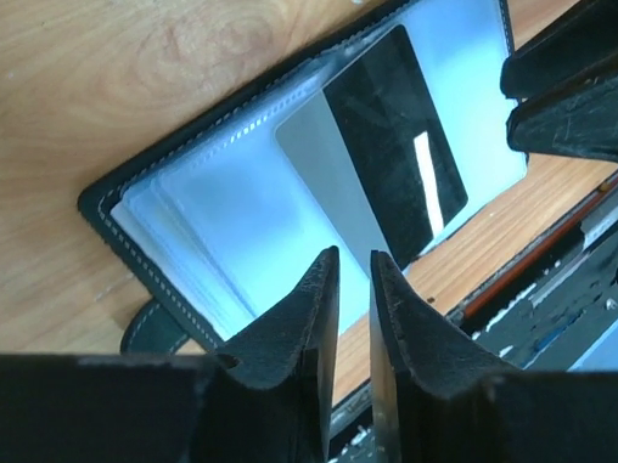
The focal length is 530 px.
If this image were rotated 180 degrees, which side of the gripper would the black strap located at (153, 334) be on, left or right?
right
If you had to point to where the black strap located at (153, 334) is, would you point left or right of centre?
left
